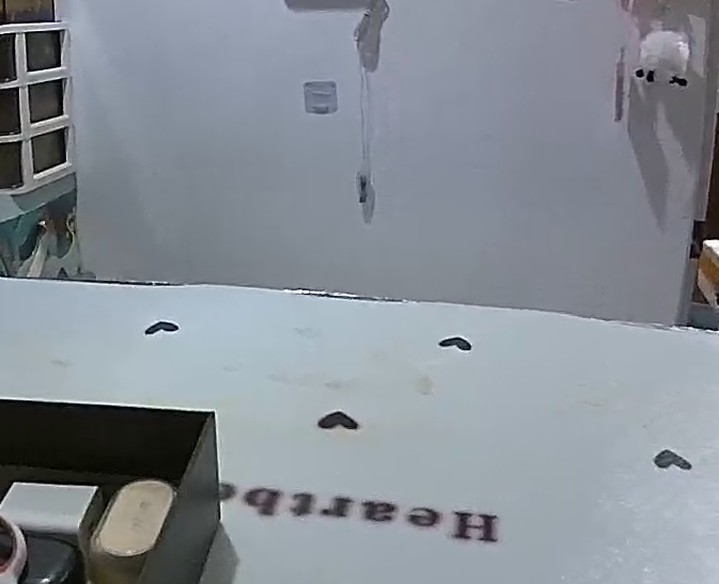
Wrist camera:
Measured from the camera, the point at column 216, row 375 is 0.606 m away.
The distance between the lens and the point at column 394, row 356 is 0.650 m.
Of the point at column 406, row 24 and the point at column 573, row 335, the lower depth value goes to the point at column 573, row 335.
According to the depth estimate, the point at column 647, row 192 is 1.330 m from the camera.
